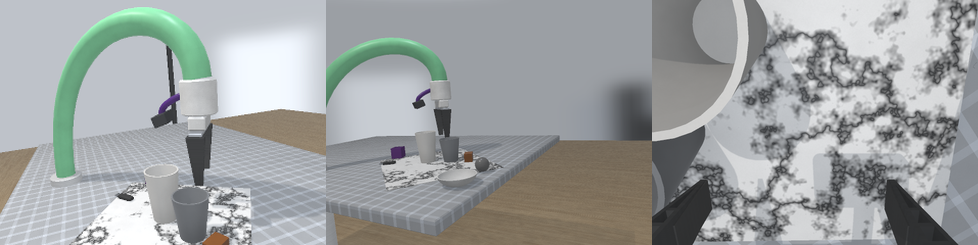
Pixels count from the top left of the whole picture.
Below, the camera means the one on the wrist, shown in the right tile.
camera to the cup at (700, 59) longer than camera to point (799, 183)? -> no
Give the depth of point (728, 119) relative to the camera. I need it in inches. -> 7.5in
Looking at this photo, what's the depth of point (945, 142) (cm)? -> 19.8cm
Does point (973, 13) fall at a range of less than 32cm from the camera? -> yes
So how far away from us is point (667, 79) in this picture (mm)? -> 126mm
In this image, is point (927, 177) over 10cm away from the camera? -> yes
